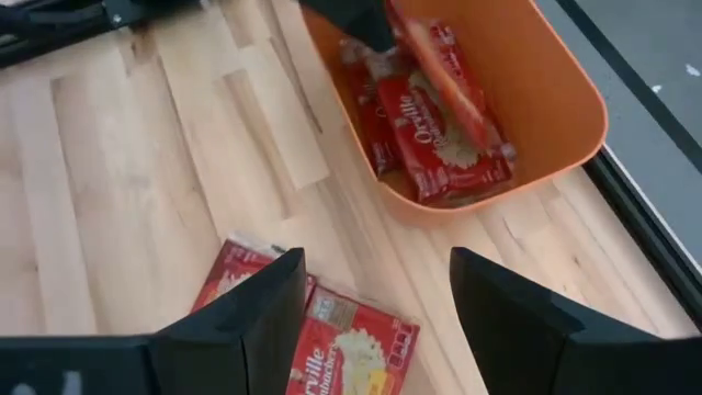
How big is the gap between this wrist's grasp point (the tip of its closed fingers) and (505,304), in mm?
41

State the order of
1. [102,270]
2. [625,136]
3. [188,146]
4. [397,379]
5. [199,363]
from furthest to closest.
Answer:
[625,136] > [188,146] > [102,270] > [397,379] > [199,363]

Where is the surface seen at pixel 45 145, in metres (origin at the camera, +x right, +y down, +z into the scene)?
(-0.352, -0.064, 0.411)

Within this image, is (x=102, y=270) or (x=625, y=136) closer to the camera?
(x=102, y=270)

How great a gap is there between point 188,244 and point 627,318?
43.9 centimetres

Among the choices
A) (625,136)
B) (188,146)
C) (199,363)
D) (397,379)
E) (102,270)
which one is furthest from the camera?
(625,136)

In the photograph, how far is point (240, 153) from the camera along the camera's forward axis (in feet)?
1.31

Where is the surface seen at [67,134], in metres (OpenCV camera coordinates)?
(-0.330, -0.077, 0.415)

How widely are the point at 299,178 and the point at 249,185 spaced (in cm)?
5.5

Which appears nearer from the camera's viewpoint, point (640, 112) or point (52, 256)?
point (52, 256)

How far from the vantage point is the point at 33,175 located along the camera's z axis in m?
0.40

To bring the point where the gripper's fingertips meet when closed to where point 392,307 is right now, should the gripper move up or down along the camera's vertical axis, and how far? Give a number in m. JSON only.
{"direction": "down", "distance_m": 0.086}

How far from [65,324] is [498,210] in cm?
44.9

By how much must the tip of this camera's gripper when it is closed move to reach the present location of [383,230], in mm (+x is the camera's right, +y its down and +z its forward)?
(26, 13, 259)

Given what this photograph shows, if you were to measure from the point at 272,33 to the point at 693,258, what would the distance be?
517 mm

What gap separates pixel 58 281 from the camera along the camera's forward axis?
359mm

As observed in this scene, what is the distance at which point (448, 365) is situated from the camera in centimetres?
32.7

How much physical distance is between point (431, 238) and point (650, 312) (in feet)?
0.71

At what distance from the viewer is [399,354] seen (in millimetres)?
325

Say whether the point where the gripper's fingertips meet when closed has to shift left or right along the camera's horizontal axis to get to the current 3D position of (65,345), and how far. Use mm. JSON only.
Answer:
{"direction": "left", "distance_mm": 39}

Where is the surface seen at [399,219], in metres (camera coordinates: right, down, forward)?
(0.053, 0.021, 0.369)

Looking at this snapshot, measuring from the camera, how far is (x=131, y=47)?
453 mm

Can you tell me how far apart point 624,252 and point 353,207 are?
276mm

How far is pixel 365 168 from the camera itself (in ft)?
1.28

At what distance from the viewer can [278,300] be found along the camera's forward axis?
0.07 meters

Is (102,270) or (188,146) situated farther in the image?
(188,146)

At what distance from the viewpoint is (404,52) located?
0.38m
